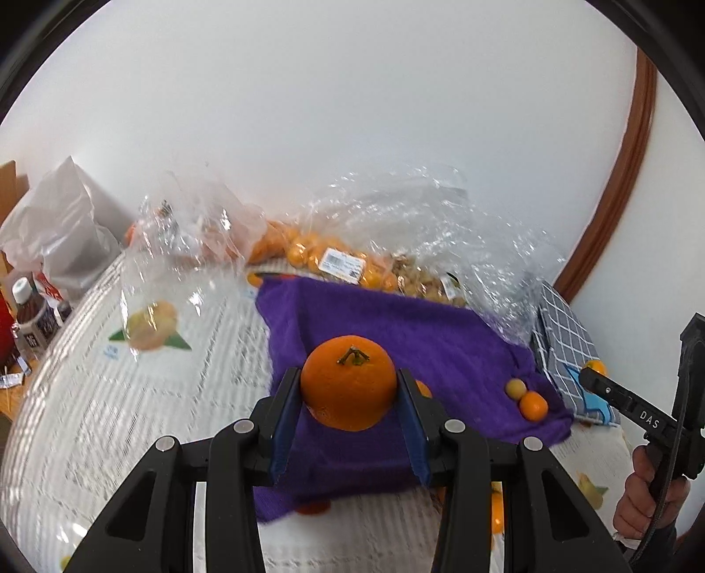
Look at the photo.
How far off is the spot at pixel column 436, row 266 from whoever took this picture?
Close to 403 millimeters.
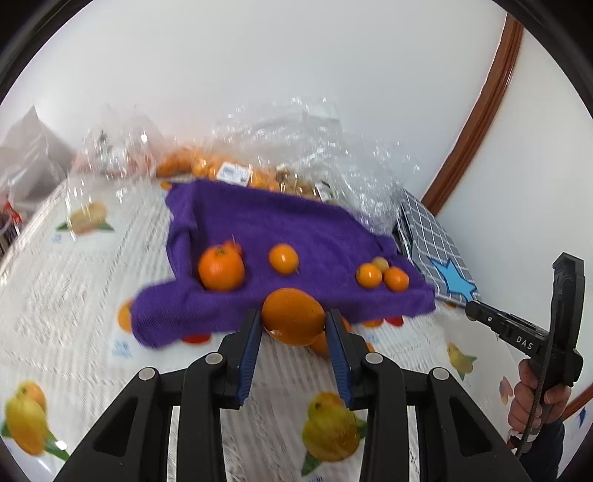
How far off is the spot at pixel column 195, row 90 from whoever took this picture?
Close to 324 millimeters.
